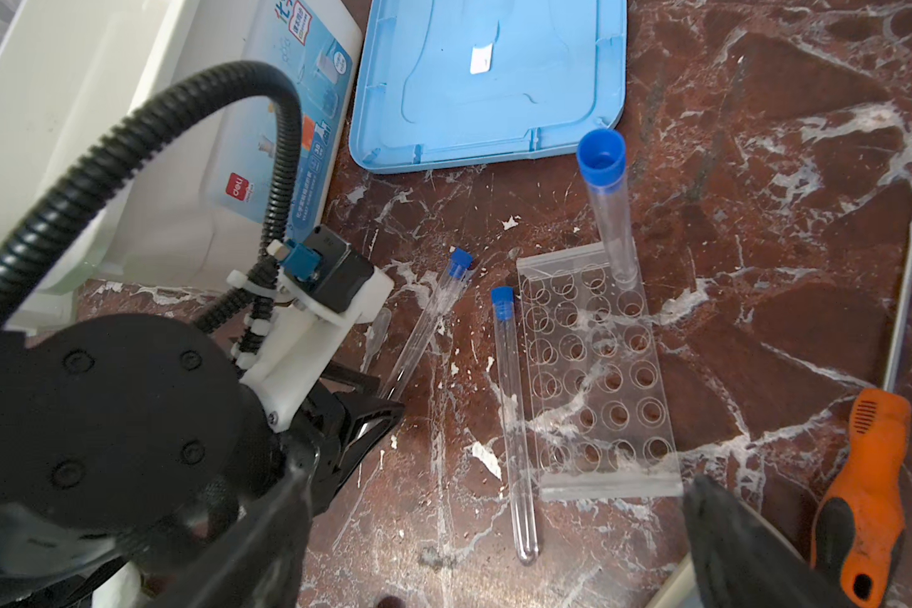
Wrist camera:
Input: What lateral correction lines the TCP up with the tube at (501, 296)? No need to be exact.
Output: Right 1 cm
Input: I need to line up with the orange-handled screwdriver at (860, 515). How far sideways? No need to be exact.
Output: Right 17 cm
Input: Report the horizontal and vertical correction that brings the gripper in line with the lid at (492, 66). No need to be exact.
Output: Right 1 cm, up 6 cm
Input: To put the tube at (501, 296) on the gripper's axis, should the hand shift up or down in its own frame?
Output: Down
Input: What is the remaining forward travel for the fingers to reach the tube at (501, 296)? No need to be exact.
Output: Approx. 19 cm
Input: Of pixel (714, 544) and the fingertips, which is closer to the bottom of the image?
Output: Pixel (714, 544)
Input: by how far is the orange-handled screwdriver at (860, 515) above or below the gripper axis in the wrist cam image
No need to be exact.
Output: Down 10 cm
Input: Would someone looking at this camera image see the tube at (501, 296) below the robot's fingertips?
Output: No
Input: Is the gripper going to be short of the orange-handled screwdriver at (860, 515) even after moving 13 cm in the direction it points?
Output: No
